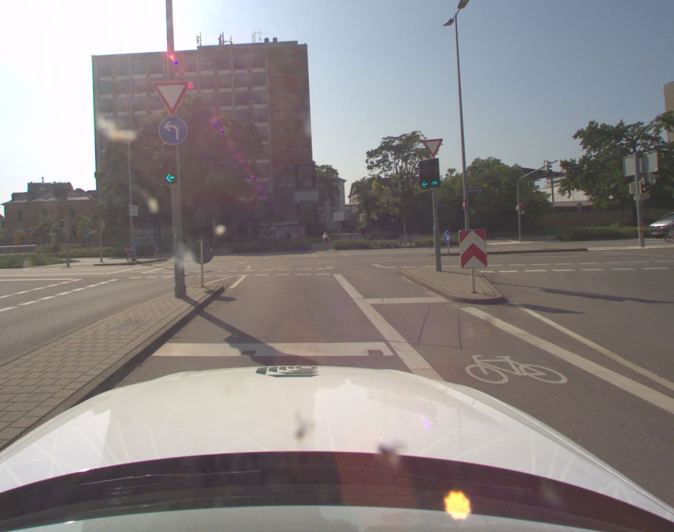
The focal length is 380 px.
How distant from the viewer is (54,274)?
15953 millimetres

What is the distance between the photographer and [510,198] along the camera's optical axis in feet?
120

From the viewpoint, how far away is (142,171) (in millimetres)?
41255

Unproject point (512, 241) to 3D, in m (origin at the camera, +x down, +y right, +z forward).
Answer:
(-2.28, 14.57, 34.86)

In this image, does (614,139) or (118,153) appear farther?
(614,139)

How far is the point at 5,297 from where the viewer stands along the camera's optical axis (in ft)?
30.9

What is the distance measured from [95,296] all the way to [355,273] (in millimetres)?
7486

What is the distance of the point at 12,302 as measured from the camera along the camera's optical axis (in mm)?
8574

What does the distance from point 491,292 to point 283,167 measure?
69.3 m

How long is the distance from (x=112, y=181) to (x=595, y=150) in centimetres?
5431

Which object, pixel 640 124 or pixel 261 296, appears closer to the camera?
pixel 261 296

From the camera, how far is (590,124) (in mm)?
42286

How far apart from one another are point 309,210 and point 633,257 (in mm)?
49402

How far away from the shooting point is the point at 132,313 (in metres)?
6.10

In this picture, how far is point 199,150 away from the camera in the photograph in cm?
4465

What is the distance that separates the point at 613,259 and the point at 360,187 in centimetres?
6077

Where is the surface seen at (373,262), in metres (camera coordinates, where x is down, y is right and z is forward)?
(-0.19, 1.37, 16.25)

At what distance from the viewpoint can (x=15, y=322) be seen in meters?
6.22

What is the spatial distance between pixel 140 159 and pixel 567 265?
43.0 meters

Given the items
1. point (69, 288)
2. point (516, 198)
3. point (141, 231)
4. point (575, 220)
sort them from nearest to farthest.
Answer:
point (69, 288), point (516, 198), point (575, 220), point (141, 231)

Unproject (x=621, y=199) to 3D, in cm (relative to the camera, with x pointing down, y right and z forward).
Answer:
(-670, 2731, 4111)

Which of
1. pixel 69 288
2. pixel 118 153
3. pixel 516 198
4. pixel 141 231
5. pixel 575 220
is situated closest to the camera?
pixel 69 288

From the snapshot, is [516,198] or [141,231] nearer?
[516,198]
